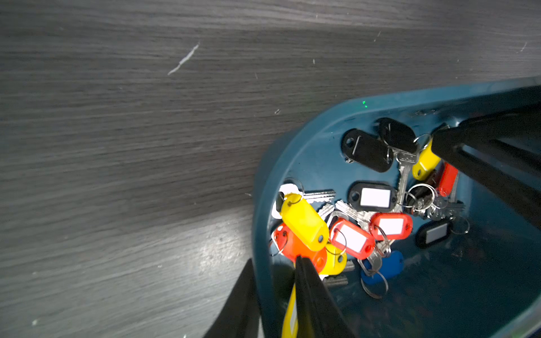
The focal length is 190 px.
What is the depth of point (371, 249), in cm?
14.3
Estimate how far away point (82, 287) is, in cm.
10.6
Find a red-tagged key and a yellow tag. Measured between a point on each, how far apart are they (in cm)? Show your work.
Red-tagged key: pixel (348, 236), depth ≈ 13.5 cm
Yellow tag: pixel (303, 220), depth ≈ 11.6 cm
Offset in the image plane ≈ 3.9 cm
Depth offset = 13.5 - 11.6 = 1.9 cm
Total distance = √(offset in the image plane² + depth offset²) = √(3.9² + 1.9²) = 4.3 cm
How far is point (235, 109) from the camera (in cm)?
11.9
